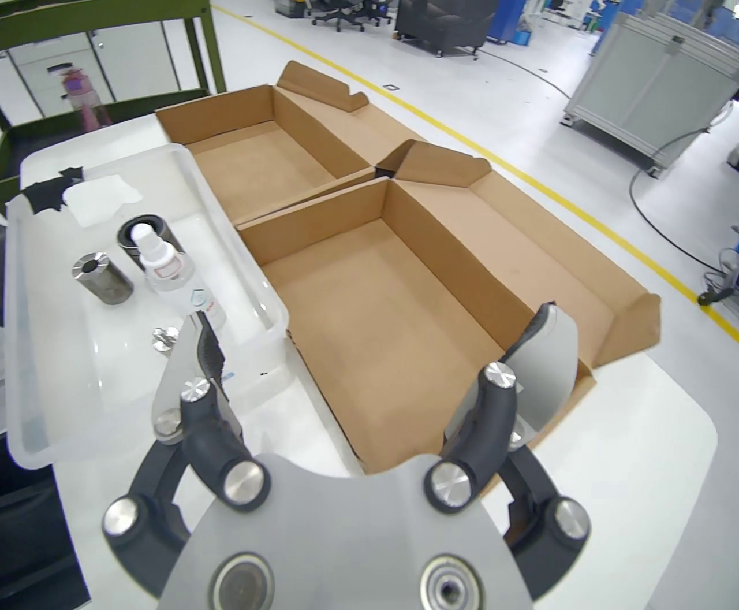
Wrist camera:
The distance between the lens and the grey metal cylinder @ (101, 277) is 28.4 centimeters.
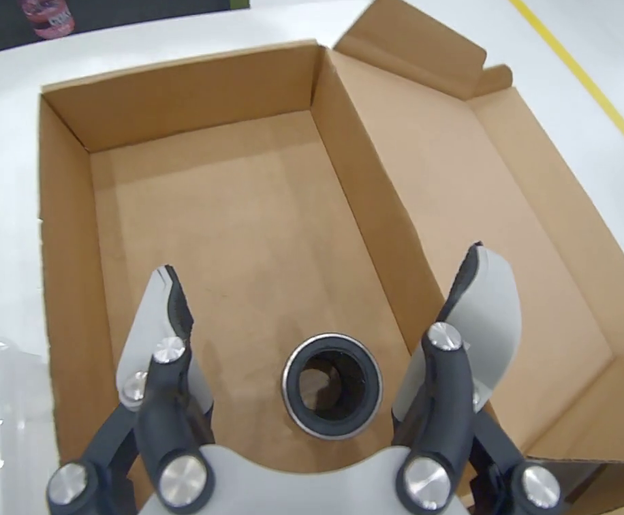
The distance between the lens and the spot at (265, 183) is 28.0 centimeters.
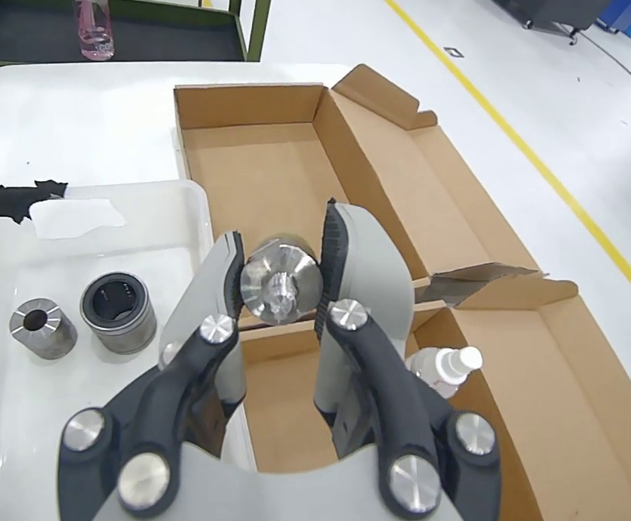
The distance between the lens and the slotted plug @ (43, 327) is 27.7 centimeters.
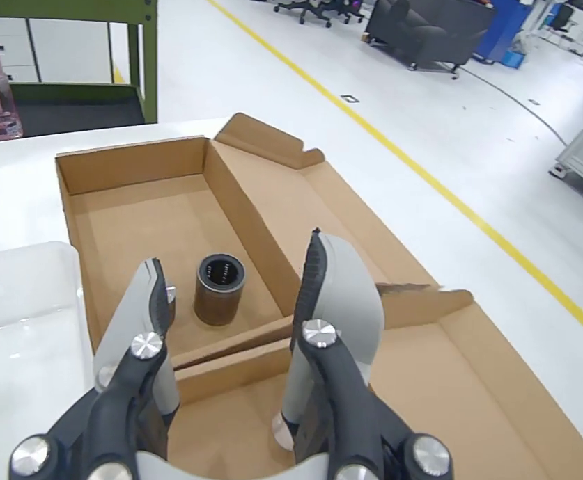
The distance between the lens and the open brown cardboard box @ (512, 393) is 40.7 centimeters.
